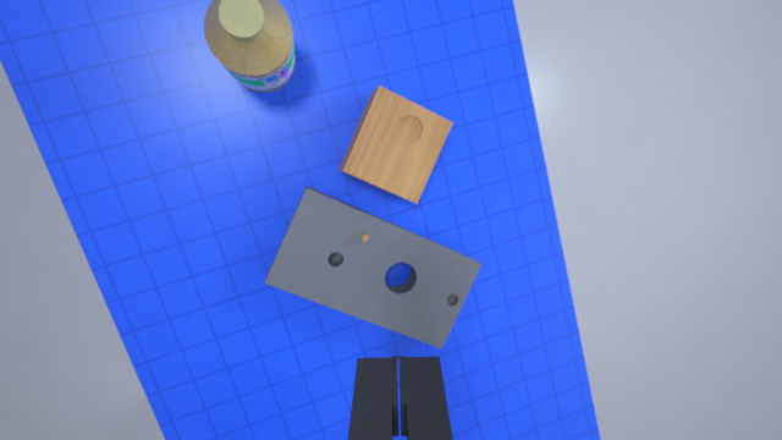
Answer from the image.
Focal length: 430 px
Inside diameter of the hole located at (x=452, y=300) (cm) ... 1.4
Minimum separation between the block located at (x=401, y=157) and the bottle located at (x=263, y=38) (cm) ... 8.0
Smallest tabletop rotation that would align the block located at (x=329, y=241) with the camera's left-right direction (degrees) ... 25
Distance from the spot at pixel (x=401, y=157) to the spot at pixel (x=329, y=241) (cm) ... 11.3
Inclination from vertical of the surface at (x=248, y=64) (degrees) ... 37
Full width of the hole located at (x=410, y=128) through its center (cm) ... 2.5
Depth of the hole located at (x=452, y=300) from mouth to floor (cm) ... 0.6
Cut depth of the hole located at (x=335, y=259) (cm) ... 2.2
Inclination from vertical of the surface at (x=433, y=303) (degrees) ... 90
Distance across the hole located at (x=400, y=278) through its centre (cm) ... 3.5
